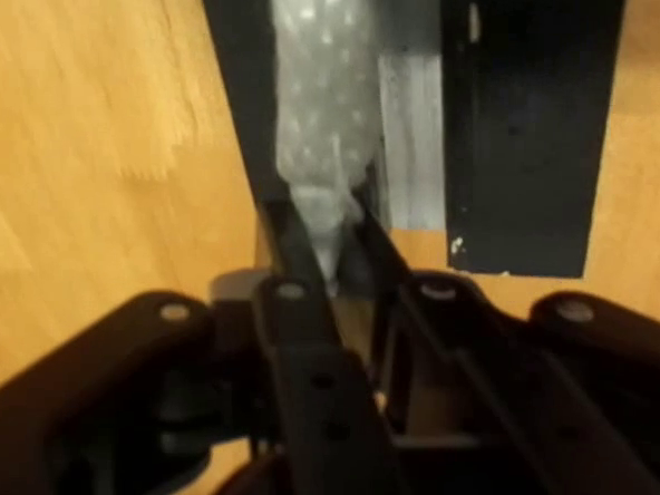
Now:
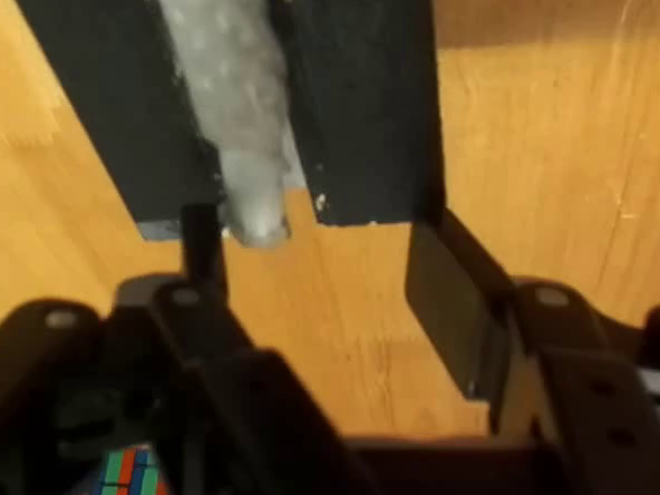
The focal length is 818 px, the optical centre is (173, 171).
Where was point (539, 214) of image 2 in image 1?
[650, 296]
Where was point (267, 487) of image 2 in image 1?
on the gripper
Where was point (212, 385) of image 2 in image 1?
on the gripper
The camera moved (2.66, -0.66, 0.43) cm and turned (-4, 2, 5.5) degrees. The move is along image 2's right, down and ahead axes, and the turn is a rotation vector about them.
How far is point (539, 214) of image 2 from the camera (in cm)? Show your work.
Match in image 1: (650, 296)
Lens distortion: small
Without the rotation = (650, 296) rotated by (4, -2, -5.5) degrees = (616, 193)
Disparity in x = 616 - 539 = 77 px
Pixels from centre = 616 - 173 = 443 px
Depth = (focal length * move right - pixels from centre * move ahead) / disparity = (818 * 2.66 - 443 * 0.43) / 77 = (2175.88 - 190.49) / 77 = 1985.39 / 77 = 25.8 cm
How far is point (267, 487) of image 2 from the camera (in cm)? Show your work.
Match in image 1: it moves with the camera, so can't triangulate
Estimated depth: about 7.8 cm
